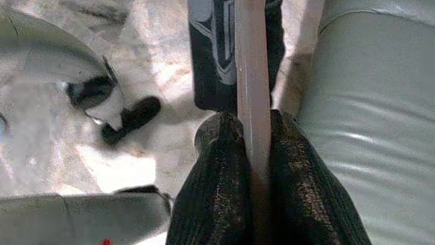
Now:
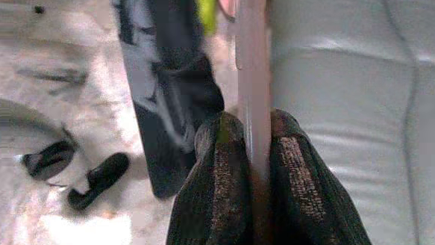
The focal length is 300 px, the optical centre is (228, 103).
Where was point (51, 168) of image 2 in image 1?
[91, 100]
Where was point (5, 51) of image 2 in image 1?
out of view
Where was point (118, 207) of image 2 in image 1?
[146, 147]
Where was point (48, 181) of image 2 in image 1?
[87, 112]
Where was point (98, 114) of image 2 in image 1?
[135, 55]
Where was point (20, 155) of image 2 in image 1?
[64, 83]
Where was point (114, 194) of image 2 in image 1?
[144, 135]
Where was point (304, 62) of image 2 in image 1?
[360, 25]
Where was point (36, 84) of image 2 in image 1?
[78, 18]
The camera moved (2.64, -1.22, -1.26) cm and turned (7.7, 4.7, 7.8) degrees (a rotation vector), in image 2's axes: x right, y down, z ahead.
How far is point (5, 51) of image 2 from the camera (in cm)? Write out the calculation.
Match in image 1: out of view, so can't triangulate
Estimated depth ≈ 103.7 cm
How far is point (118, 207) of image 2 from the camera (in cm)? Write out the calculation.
Match in image 1: (146, 147)
Lens distortion: small
With the camera's turn undone = (146, 147) rotated by (-7.7, -4.7, -7.8) degrees = (126, 204)
Parallax in x = 126 - 118 = 8 px, too small to triangulate
Estimated depth ≈ 78.0 cm
